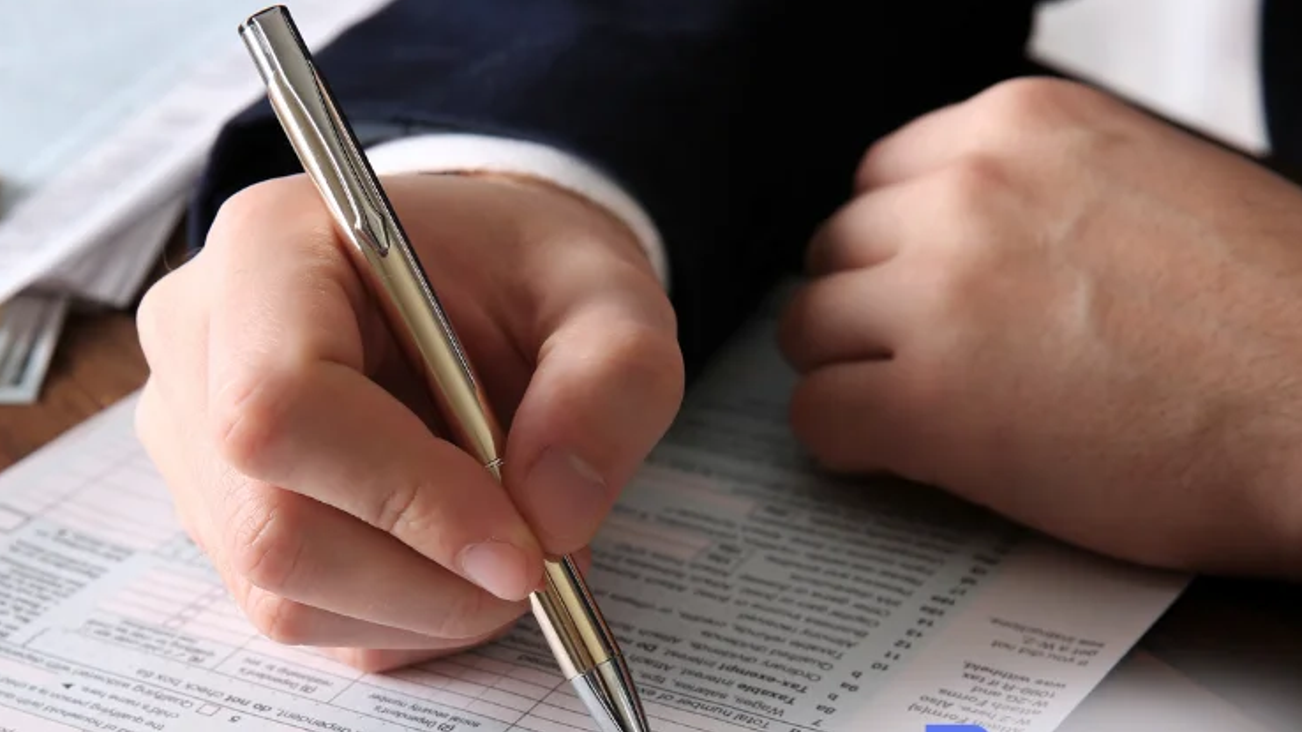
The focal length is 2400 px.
The camera is separated from the pen clip by 13.5 in.
The span of the pen clip along its longest direction is 1.5 in.
